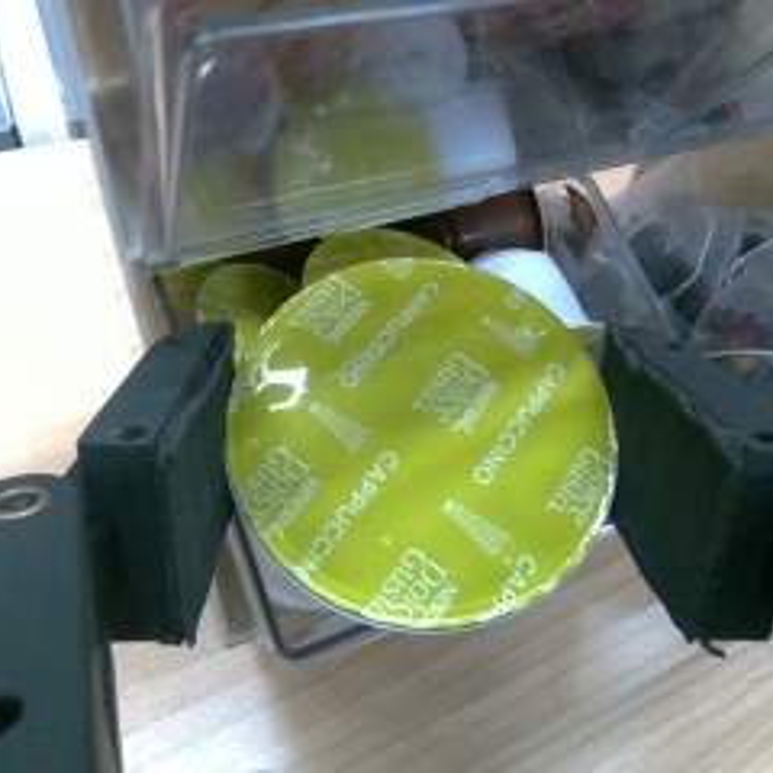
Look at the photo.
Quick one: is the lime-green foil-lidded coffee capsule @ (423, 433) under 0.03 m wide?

no

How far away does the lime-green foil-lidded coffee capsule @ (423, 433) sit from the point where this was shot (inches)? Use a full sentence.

The distance between the lens and the lime-green foil-lidded coffee capsule @ (423, 433) is 3.3 in.

